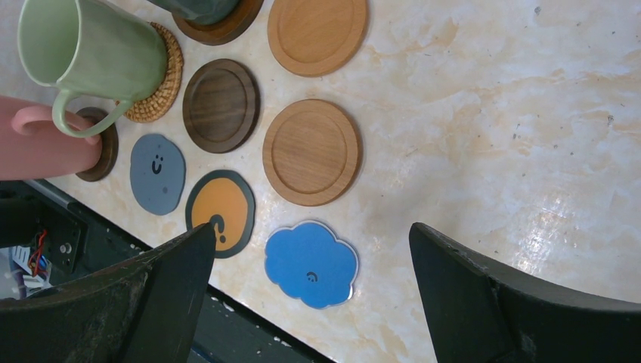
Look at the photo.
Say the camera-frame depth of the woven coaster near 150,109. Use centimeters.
~34.8 cm.
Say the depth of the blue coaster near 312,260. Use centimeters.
~28.3 cm.
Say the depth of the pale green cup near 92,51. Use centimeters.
~26.3 cm.
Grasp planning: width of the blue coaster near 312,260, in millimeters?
~86 mm.
